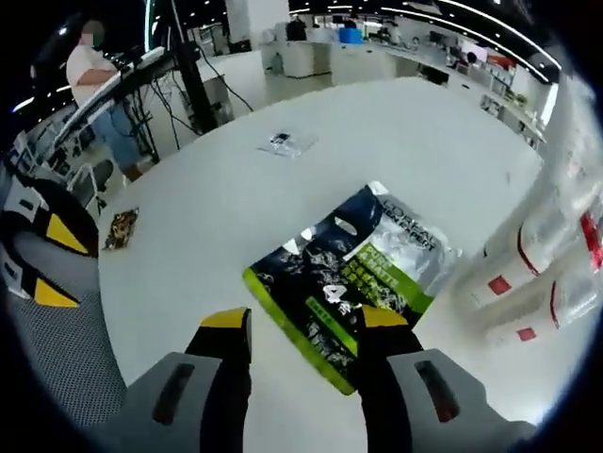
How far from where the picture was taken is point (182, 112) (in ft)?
3.921

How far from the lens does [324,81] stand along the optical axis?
2662 millimetres

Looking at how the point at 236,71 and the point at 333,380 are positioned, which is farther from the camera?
the point at 236,71

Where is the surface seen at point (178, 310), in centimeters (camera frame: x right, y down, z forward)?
(-10.3, 7.3, 13.0)

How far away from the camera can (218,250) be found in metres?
0.162

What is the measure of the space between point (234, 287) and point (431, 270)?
16.3cm

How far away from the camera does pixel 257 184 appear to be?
0.681 feet

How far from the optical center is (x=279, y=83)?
2.686 metres

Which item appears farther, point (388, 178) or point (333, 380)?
point (388, 178)

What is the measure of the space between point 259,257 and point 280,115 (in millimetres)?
260

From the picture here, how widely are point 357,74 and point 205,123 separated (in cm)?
248.4

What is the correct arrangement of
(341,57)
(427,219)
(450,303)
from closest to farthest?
(450,303)
(427,219)
(341,57)

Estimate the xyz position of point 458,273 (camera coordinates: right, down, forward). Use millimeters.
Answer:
(140, 46, 135)

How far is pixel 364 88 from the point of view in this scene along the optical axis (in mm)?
409

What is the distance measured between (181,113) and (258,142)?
4.931ft

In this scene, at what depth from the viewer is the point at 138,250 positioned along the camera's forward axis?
0.537 ft

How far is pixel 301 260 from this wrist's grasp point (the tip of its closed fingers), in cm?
3.8

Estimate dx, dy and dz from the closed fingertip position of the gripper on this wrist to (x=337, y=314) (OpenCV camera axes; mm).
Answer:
(13, 10, 0)

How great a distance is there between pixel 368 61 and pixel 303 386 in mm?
2801

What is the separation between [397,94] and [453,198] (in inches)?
14.42

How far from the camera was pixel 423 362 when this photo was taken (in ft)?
0.155

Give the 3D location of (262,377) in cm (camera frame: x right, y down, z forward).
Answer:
(-2.8, 10.5, 10.3)

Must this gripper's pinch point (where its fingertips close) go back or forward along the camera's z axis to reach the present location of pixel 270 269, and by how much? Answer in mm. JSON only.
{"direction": "forward", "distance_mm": 23}

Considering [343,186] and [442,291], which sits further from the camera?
[343,186]

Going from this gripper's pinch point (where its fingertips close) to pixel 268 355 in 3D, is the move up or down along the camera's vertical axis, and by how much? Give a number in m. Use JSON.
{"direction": "down", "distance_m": 0.036}

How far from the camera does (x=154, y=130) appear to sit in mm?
1099

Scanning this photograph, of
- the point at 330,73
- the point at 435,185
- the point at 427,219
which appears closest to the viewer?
the point at 427,219
